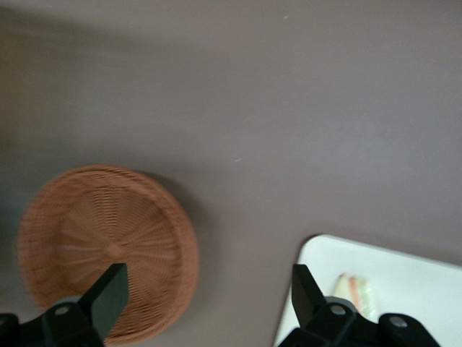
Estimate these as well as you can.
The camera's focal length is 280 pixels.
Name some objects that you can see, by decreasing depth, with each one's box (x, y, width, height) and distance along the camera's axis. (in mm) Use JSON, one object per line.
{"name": "brown wicker basket", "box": [18, 165, 181, 179], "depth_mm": 476}
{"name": "small striped object", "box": [333, 274, 44, 47], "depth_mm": 467}
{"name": "white tray", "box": [274, 236, 188, 111], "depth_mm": 460}

